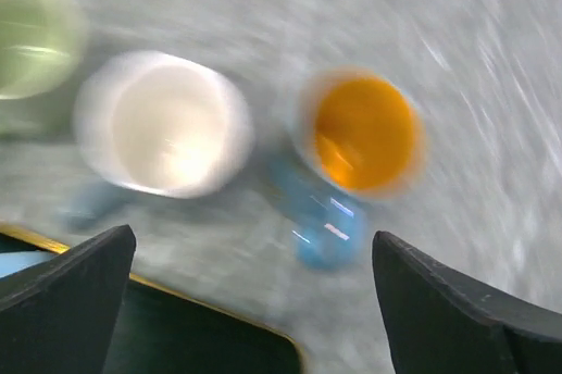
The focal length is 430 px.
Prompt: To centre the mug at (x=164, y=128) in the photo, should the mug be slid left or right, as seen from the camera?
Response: right

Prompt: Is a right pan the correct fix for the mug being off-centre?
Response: no

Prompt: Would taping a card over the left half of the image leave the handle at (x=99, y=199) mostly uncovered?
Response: no

